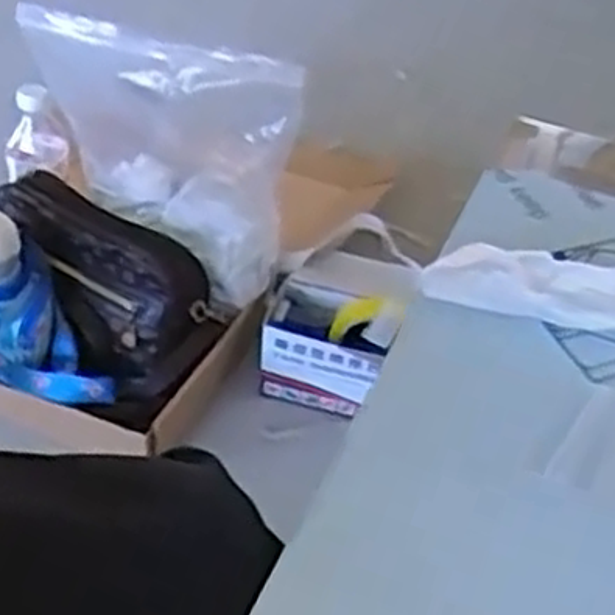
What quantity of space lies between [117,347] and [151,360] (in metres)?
0.037

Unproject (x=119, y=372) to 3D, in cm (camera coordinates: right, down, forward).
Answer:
(-18.8, 6.5, 104.6)

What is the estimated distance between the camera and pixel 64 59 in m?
0.998

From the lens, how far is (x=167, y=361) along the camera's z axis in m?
1.028

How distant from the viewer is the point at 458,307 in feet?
1.723

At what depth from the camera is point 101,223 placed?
103.4 centimetres

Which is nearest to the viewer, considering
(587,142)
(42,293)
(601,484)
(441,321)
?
(601,484)

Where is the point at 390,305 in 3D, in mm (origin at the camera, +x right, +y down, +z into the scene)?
(80, -2, 1019)

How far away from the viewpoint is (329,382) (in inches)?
42.03

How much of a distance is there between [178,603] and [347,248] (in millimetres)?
792

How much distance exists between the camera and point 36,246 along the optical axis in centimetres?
103.3

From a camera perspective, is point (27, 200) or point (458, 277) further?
point (27, 200)

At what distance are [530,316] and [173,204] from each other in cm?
61.2

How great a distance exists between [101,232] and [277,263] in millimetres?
204

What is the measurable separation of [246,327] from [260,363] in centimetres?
4.2

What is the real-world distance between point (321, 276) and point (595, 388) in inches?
25.17

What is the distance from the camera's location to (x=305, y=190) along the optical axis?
4.532 ft

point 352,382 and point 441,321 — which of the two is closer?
point 441,321

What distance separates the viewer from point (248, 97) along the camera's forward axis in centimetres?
94.2

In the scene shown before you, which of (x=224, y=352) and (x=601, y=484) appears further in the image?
(x=224, y=352)

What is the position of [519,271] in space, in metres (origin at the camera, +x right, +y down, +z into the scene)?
(0.107, -0.018, 0.530)

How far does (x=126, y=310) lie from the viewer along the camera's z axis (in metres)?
1.013

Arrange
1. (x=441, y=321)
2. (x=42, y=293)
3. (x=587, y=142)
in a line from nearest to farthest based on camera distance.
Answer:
(x=441, y=321), (x=587, y=142), (x=42, y=293)
